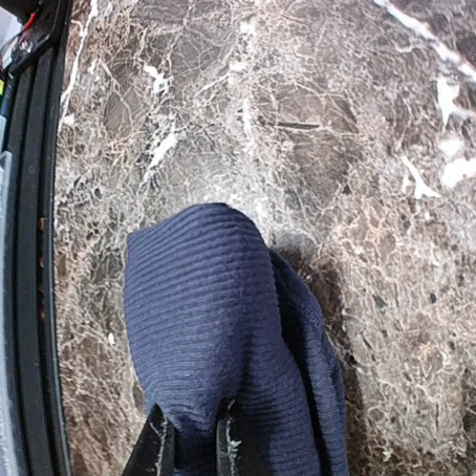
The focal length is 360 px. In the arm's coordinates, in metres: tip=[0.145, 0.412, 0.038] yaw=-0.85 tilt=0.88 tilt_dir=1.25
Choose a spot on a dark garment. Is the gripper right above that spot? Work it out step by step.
Dark garment: at (225, 320)
Going straight down, the gripper lands at: (194, 433)
Error right in the picture ≈ 0.017 m
Error up in the picture ≈ 0.032 m
Picture right, in the arm's axes = (cos(yaw), sin(yaw)) = (cos(-0.85), sin(-0.85)) = (0.660, -0.751)
Picture up, in the arm's axes = (-sin(yaw), cos(yaw)) = (0.751, 0.660)
Move = error right * picture right + error up * picture up = 0.017 * (0.660, -0.751) + 0.032 * (0.751, 0.660) = (0.035, 0.008) m
Goal = tip + move = (0.145, 0.412) + (0.035, 0.008) = (0.180, 0.420) m
Length of the move = sqrt(0.035^2 + 0.008^2) = 0.036 m
Lined up (within 0.02 m)? 0.036 >= 0.02, so no
